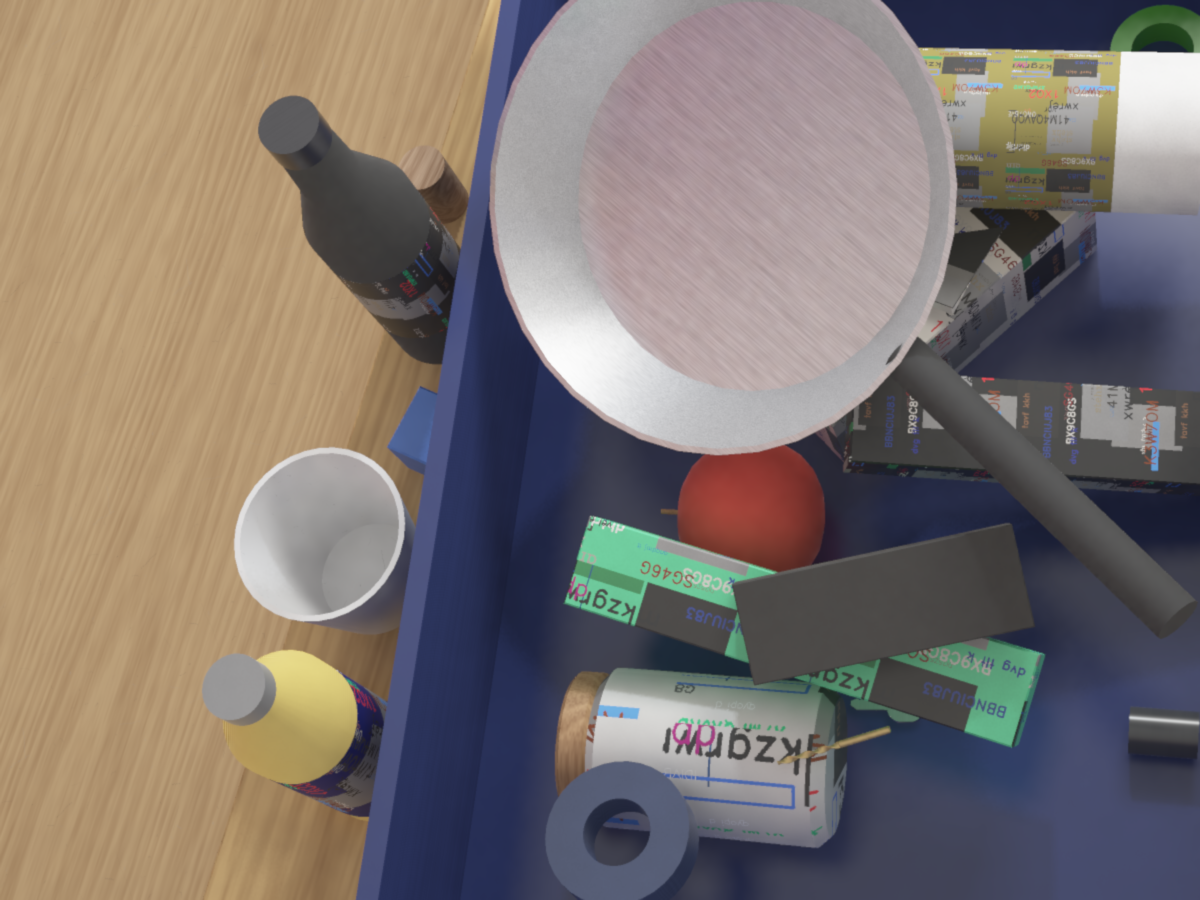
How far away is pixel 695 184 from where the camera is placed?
1015 mm

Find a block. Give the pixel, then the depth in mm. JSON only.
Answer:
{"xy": [883, 604], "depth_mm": 931}

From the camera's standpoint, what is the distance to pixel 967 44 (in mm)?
1144

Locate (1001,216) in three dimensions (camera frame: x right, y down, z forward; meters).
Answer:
(0.199, -0.116, 1.035)

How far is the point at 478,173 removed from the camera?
105.7cm

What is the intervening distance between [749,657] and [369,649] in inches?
10.34

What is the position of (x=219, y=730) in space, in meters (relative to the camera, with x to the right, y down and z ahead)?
(-0.386, 0.285, 2.116)

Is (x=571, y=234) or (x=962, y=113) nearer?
(x=962, y=113)

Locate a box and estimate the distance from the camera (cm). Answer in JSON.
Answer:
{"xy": [708, 618], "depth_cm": 97.4}

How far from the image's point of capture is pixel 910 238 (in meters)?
0.96

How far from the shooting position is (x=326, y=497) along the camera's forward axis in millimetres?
1105

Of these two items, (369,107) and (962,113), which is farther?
(369,107)

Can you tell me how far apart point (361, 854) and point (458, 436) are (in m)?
0.23

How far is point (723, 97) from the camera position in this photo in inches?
39.49

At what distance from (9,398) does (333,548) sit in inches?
50.30

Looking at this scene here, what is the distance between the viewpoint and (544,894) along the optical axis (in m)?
1.05

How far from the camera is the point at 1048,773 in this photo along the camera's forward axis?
100.8cm

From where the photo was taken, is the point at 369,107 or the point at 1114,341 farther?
the point at 369,107

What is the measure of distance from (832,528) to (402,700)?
0.808 feet
